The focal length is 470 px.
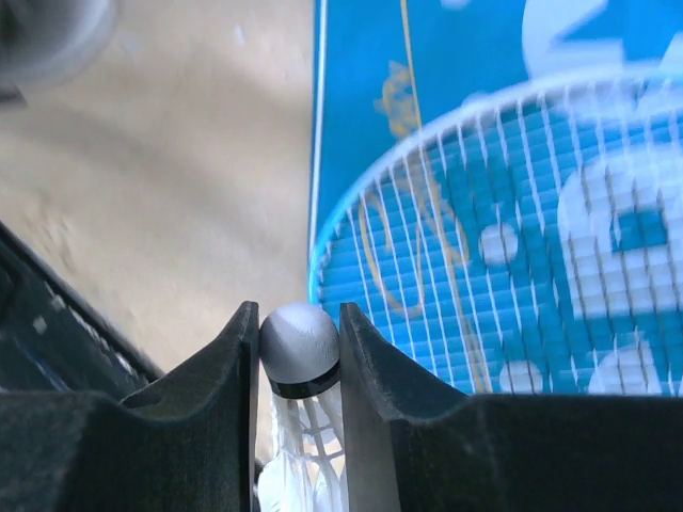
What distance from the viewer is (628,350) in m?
0.226

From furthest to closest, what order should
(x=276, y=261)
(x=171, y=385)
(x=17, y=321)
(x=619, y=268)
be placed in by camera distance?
1. (x=17, y=321)
2. (x=276, y=261)
3. (x=619, y=268)
4. (x=171, y=385)

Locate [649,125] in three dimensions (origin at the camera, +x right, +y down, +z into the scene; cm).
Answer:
(13.5, -5.7, 21.3)

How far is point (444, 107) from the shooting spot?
0.240 meters

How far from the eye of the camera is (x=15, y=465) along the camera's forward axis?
29 mm

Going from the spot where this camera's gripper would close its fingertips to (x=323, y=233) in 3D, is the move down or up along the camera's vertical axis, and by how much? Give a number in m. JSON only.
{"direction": "up", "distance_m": 0.030}

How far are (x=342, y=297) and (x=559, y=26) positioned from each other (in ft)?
0.553

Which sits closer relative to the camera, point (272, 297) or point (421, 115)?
point (421, 115)

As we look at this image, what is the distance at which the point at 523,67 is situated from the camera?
0.229m

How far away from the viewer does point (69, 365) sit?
13.71 inches

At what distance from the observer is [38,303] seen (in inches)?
13.74

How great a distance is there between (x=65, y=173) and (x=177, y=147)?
0.102m

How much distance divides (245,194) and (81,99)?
148 mm

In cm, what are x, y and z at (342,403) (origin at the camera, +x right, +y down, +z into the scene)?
(0.0, 3.8, 12.0)

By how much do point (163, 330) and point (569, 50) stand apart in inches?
11.55

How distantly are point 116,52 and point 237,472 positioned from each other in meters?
0.315

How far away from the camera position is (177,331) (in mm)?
319

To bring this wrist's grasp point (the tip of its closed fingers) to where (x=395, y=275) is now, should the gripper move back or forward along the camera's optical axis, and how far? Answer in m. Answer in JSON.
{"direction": "forward", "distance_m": 0.103}

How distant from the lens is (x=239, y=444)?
83mm

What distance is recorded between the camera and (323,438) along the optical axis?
134 mm

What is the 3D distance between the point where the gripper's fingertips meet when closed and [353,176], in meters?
0.124

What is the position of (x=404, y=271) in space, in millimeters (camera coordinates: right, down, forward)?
(33, 8, 251)

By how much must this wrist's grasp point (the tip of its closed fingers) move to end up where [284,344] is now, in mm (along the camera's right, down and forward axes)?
(-3, 7, -23)

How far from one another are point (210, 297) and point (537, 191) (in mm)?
207

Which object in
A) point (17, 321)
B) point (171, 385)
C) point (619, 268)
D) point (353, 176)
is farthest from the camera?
point (17, 321)

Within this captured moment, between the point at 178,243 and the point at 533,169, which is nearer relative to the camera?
the point at 533,169

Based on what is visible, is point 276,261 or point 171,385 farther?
point 276,261
